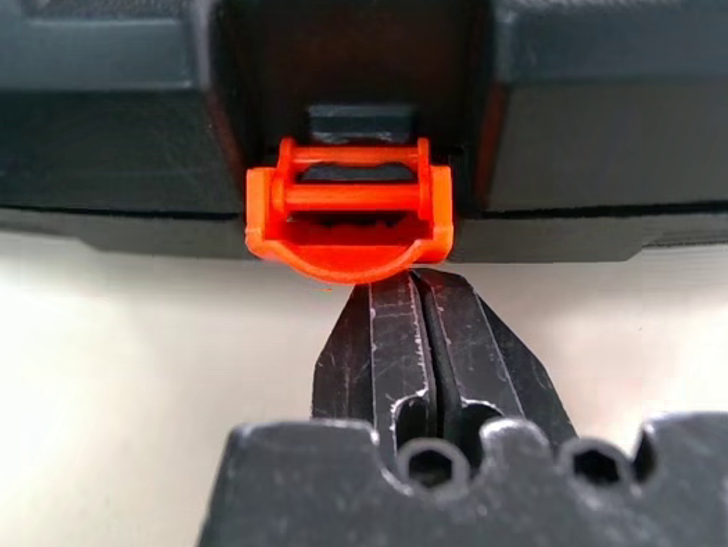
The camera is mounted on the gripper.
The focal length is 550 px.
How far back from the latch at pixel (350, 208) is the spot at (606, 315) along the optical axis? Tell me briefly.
4.0 cm behind.

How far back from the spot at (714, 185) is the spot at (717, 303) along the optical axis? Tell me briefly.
3.8 cm behind.

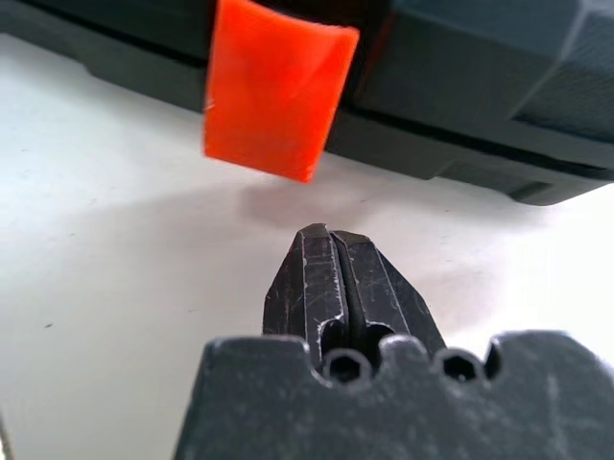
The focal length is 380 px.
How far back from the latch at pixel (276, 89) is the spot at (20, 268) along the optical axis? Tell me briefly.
2.6 cm behind.

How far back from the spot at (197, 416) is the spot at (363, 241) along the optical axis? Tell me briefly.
4.2 cm behind.

